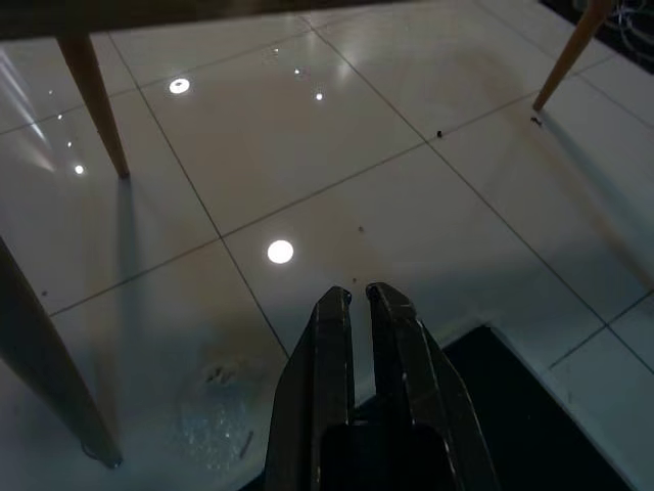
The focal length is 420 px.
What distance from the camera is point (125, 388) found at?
76.0 cm

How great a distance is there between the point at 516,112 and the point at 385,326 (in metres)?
1.238

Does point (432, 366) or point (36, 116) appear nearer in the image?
point (432, 366)

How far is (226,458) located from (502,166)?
89.5 cm

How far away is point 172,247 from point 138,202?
0.517 ft

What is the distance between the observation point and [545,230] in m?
0.943

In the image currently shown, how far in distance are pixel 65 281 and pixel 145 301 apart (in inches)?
6.97

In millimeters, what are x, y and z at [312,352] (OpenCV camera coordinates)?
(-4, 20, 79)

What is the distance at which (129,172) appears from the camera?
1.010 meters

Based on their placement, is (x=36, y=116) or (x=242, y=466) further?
(x=36, y=116)

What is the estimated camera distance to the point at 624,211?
3.194ft

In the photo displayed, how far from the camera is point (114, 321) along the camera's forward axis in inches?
32.32

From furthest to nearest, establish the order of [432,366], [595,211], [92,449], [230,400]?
[595,211]
[230,400]
[92,449]
[432,366]

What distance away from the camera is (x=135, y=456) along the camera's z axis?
2.274ft

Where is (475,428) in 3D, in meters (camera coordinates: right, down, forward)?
(0.024, 0.031, 0.069)

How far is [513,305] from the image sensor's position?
852mm

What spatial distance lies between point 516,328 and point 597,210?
0.386 meters

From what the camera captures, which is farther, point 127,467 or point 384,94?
point 384,94

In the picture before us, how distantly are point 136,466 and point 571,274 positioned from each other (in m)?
0.917

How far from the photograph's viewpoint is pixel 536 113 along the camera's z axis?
3.778 feet

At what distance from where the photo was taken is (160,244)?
0.908 m

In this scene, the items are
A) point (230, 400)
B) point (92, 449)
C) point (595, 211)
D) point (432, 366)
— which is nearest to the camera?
point (432, 366)

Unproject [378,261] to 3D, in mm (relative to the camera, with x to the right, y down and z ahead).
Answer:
(102, 35, 897)
